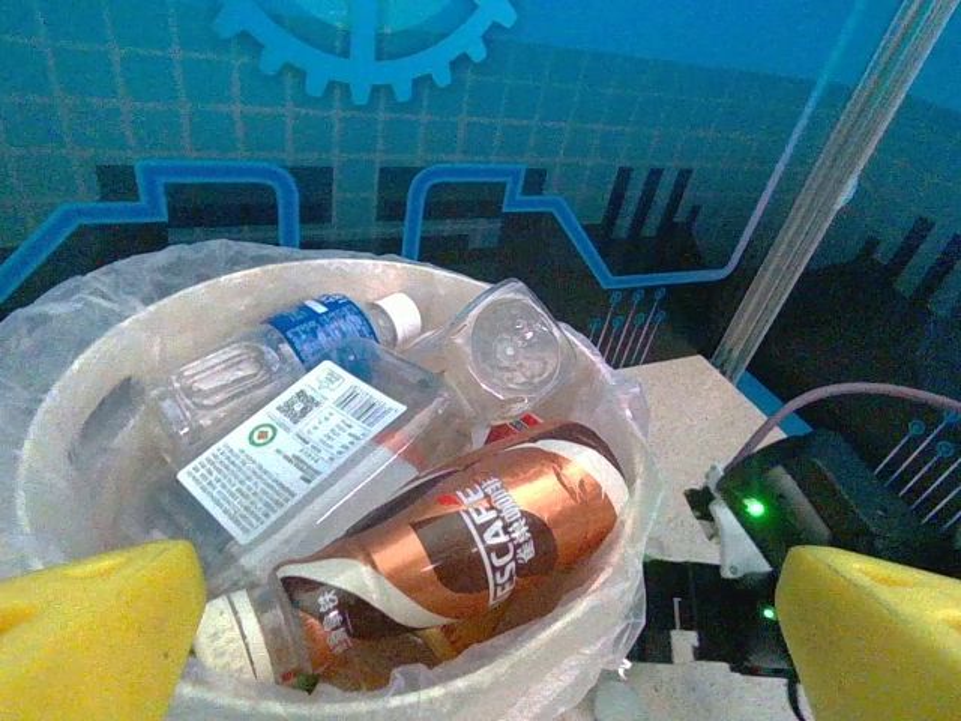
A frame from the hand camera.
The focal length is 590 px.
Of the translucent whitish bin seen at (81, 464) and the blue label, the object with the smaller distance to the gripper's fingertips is the translucent whitish bin.
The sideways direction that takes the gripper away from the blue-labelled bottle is right.
